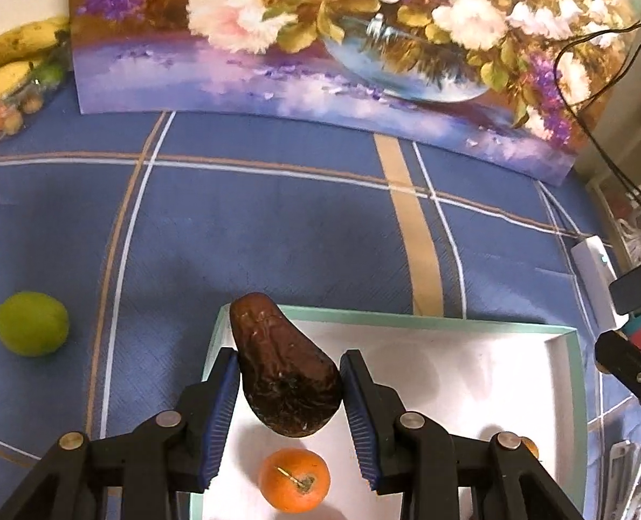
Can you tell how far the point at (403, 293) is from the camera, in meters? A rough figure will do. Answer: Approx. 0.22 meters.
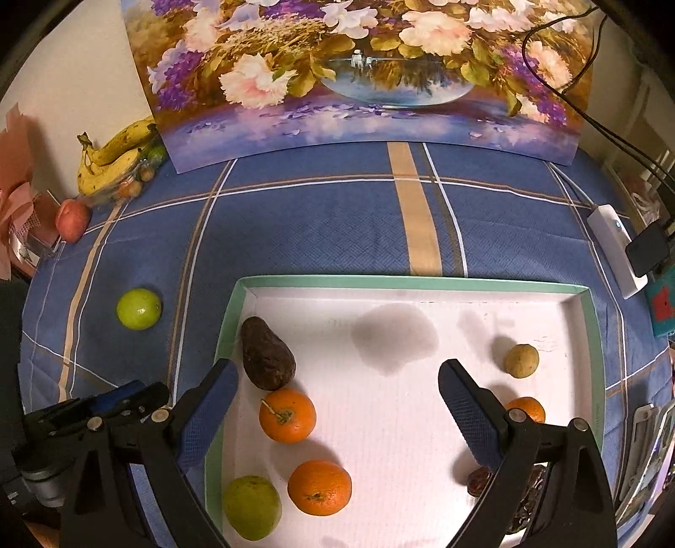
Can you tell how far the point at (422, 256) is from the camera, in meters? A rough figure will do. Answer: Approx. 0.19 meters.
